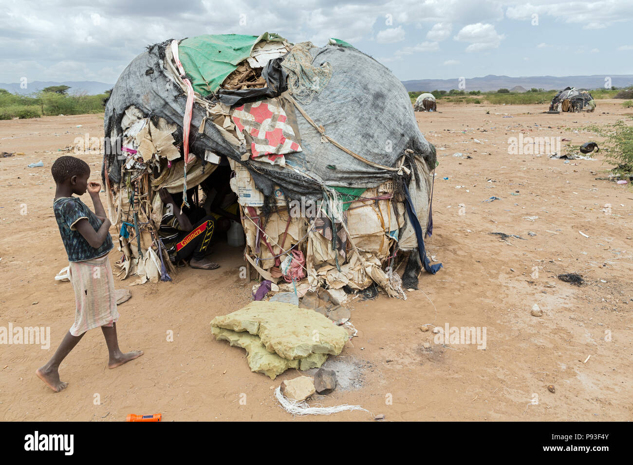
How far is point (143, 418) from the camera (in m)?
2.957
